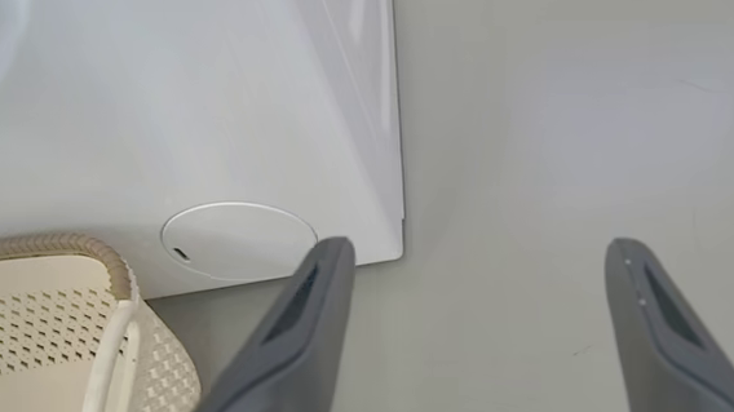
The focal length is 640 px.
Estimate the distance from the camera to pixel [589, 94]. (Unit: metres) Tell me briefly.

Along the camera's viewing axis, pixel [589, 94] is 0.565 m out.

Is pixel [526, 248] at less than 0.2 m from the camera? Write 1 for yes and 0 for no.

0

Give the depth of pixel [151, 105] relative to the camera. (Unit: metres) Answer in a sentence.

As far as I can tell, pixel [151, 105] is 0.363 m from the camera.

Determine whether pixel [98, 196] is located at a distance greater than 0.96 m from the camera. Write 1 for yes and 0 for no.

0

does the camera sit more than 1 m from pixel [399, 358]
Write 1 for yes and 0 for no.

0

